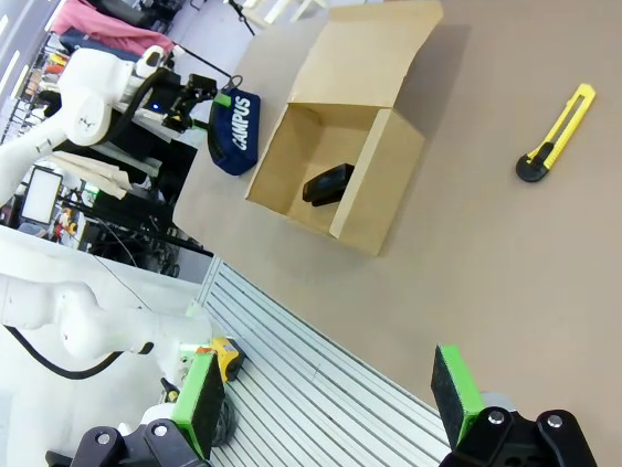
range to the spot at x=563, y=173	38.1 centimetres
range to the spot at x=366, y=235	51.5 centimetres
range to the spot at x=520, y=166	41.4 centimetres
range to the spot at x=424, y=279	47.9 centimetres
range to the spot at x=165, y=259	321.5 centimetres
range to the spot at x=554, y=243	37.2 centimetres
